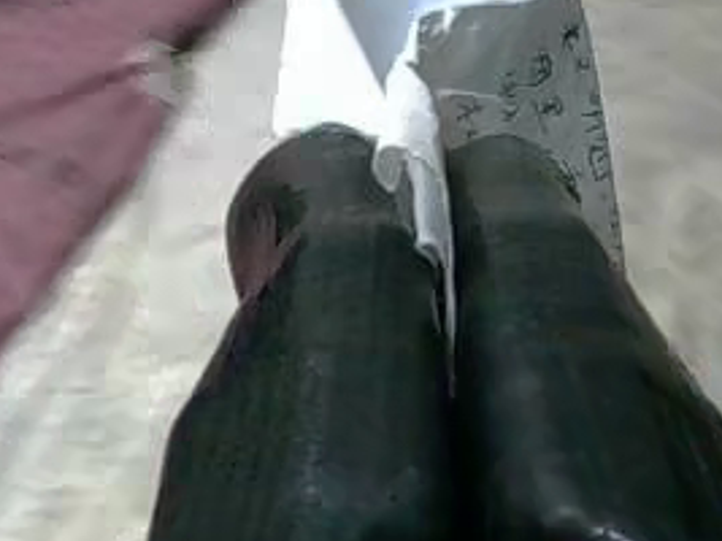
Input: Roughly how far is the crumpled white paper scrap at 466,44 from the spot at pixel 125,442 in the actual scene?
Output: approximately 50.5 centimeters
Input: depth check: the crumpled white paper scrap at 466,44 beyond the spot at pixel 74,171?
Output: nope
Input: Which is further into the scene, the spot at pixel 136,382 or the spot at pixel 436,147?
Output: the spot at pixel 136,382
